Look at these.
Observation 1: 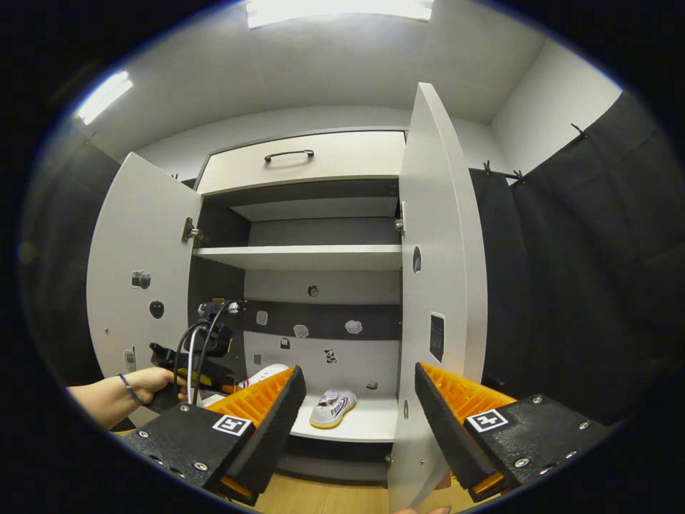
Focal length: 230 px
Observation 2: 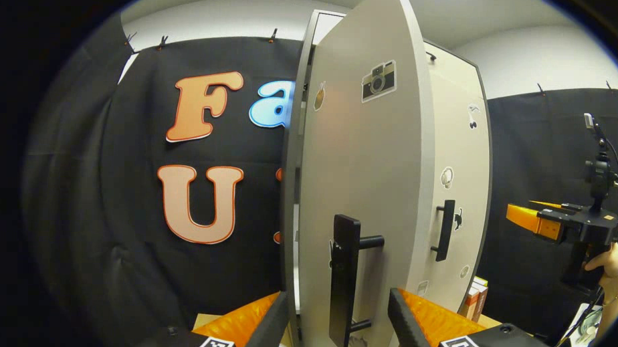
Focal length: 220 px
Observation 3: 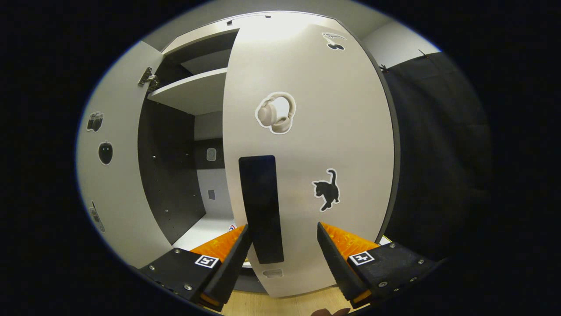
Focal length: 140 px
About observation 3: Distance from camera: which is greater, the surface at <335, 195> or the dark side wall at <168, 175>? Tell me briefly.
The dark side wall at <168, 175>, by depth.
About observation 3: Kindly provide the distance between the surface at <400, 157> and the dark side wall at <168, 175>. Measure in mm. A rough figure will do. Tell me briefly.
roughly 522 mm
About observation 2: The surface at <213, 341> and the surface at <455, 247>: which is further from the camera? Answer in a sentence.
The surface at <455, 247> is more distant.
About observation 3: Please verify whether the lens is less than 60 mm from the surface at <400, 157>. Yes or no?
No.
